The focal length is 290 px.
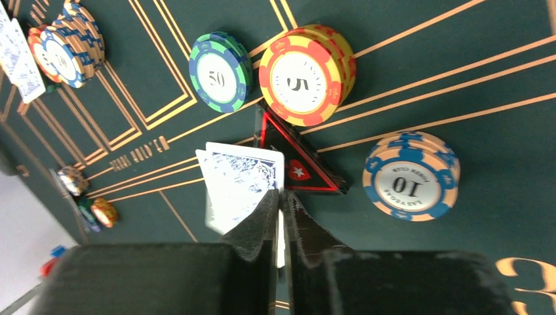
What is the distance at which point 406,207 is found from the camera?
0.133 meters

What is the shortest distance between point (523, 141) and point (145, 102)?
234 millimetres

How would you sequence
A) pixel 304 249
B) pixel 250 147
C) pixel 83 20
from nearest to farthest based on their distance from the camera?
1. pixel 304 249
2. pixel 250 147
3. pixel 83 20

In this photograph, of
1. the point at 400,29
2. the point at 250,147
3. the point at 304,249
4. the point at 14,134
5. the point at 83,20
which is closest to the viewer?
the point at 304,249

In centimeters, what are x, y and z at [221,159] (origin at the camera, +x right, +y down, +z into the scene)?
(-4.2, -0.1, 19.3)

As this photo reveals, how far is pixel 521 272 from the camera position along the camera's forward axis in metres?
0.136

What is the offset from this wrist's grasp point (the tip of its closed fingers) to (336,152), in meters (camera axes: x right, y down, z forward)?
(0.031, -0.031, 0.006)

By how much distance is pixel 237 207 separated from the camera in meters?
0.211

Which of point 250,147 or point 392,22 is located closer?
point 392,22

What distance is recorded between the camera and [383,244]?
172 mm

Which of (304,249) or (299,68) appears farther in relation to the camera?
(299,68)

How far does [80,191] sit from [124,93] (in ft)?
0.790

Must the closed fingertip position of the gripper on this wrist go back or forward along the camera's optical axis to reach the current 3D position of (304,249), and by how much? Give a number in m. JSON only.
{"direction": "back", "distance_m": 0.073}

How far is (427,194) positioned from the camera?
0.125 metres

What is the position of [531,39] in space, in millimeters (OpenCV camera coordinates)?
(81, -40, 92)

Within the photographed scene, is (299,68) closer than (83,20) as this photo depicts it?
Yes

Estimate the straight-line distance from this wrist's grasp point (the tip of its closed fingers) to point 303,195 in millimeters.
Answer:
40

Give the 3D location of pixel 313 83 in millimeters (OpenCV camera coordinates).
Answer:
(13, -32, 117)

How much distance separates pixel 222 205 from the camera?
22.0 cm

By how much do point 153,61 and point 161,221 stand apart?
204 mm

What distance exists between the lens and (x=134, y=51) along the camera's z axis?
196mm

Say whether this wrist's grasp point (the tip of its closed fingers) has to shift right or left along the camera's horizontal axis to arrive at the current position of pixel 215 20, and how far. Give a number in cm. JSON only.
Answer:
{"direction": "left", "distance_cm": 3.4}

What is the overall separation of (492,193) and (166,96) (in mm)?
203

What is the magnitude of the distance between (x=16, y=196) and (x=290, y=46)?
0.830 metres

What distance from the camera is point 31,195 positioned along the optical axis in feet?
2.180

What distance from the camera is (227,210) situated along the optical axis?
22.0 cm

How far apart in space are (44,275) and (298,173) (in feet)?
2.349
